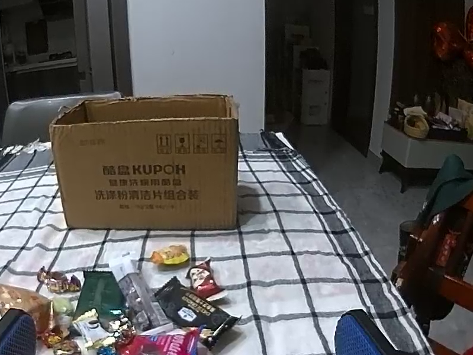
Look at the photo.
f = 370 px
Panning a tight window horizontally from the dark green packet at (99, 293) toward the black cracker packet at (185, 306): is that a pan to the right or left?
Right.
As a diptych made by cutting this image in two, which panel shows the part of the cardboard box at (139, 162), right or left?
Left.
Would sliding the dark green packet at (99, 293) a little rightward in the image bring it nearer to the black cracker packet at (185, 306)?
Yes.
